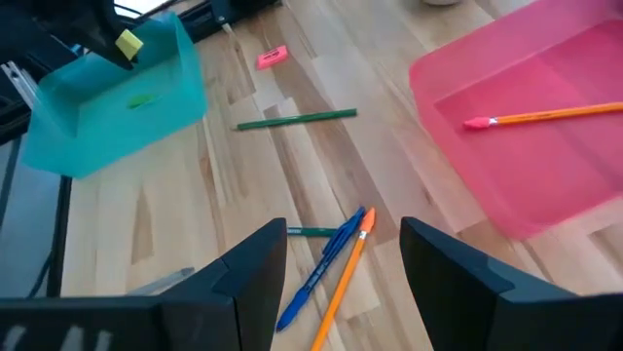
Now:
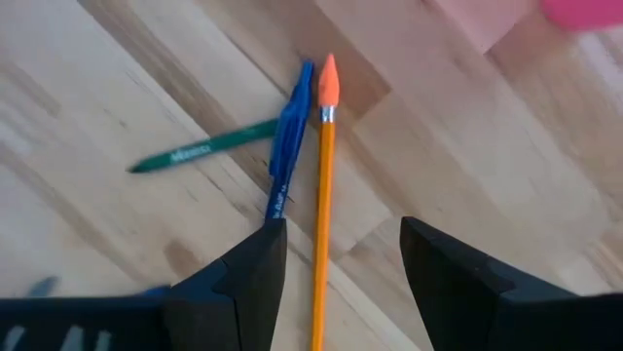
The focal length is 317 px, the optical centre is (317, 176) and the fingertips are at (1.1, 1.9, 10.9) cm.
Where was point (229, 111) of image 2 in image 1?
[316, 219]
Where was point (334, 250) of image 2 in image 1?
[339, 315]
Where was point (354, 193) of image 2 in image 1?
[362, 283]
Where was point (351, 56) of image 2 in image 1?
[385, 213]
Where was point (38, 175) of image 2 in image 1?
[220, 218]
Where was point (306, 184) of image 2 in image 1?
[338, 269]
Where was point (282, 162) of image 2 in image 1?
[330, 249]
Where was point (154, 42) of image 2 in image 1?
[299, 181]
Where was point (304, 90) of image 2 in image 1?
[355, 219]
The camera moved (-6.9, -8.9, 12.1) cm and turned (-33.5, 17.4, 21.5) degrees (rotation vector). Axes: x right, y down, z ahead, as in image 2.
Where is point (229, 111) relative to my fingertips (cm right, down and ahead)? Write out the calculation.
Same point in image 1: (316, 219)
Lens distortion: small
Corrected for the turn = (316, 219) rotated by (33.5, -17.4, -21.5) degrees = (190, 41)
Parallax in y = 41 - 111 = -70 px
Pixels from centre = 41 - 176 = -135 px
Depth = (focal length * move down - pixels from centre * move ahead) / parallax = (317 * (-8.9) - (-135) * 12.1) / (-70) = (-2821.3 - (-1633.5)) / (-70) = -1187.8 / (-70) = 17.0 cm
Right of the camera = (x - centre x) * depth / focal length = (229 - 317) * 17.0 / 317 = -4.7 cm
Down from the camera = (y - centre y) * depth / focal length = (111 - 176) * 17.0 / 317 = -3.5 cm
Offset = (right, down, depth) - fingertips = (-4.7, -3.5, 17.0) - (1.1, 1.9, 10.9) = (-5.8, -5.4, 6.1) cm
Is that point where the fingertips would close? no
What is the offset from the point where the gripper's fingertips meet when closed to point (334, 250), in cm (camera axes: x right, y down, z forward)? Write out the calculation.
Same point in image 1: (339, 315)
Lens distortion: small
Corrected for the turn = (339, 315) rotated by (33.5, -17.4, -21.5) degrees = (255, 126)
Parallax in y = 126 - 250 = -124 px
Pixels from centre = 126 - 176 = -50 px
Depth = (focal length * move down - pixels from centre * move ahead) / parallax = (317 * (-8.9) - (-50) * 12.1) / (-124) = (-2821.3 - (-605)) / (-124) = -2216.3 / (-124) = 17.9 cm
Right of the camera = (x - centre x) * depth / focal length = (334 - 317) * 17.9 / 317 = 1.0 cm
Down from the camera = (y - centre y) * depth / focal length = (250 - 176) * 17.9 / 317 = 4.2 cm
Offset = (right, down, depth) - fingertips = (1.0, 4.2, 17.9) - (1.1, 1.9, 10.9) = (-0.1, 2.3, 7.0) cm
Is that point where the fingertips would close? no
